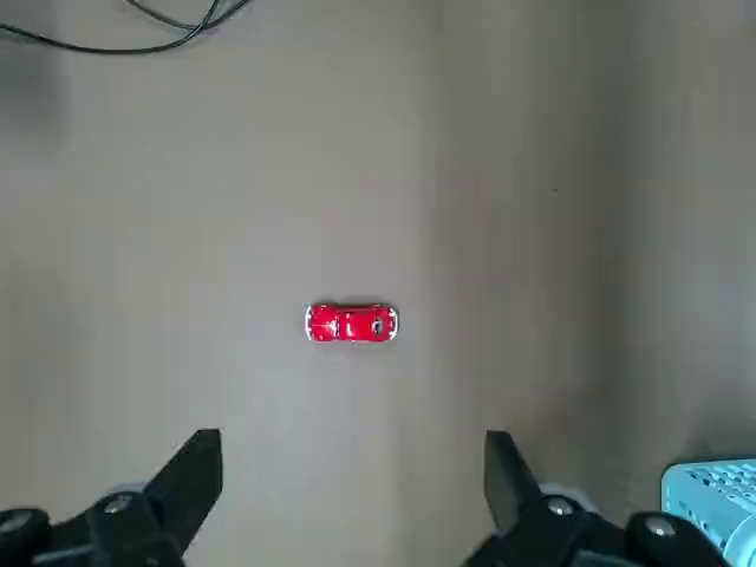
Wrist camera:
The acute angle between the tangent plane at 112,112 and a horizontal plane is 0°.
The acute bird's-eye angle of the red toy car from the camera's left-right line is 0°.
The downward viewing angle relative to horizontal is 85°.
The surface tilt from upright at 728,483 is 6°.
